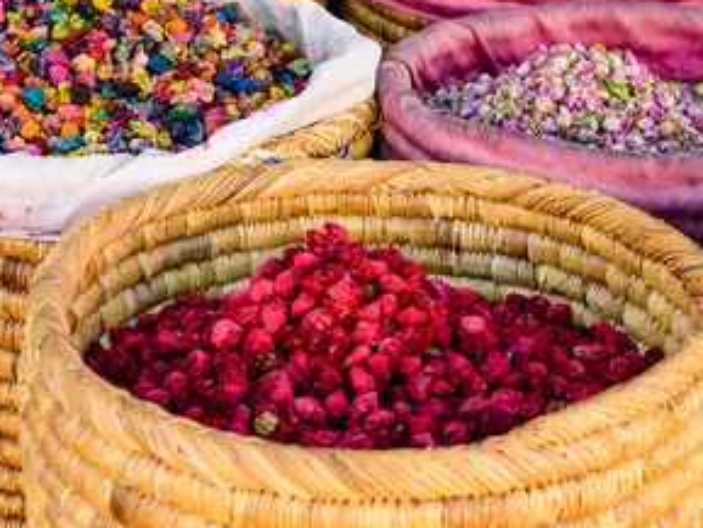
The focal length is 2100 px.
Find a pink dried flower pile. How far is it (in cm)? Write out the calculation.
Position in the image: (361, 356)
Edges: (88, 351), (657, 361)
Size in the image = √((657 - 88)² + (361 - 351)²) = 569 px
Physical size ≈ 40.3 cm
Depth = focal length × physical size / size in the image = 2100 × 40.3 / 569 = 148.7 cm
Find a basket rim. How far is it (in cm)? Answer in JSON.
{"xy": [387, 468], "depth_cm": 128.7}
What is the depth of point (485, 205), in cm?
165.6
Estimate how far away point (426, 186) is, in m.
1.660
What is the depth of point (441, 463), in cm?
129.0
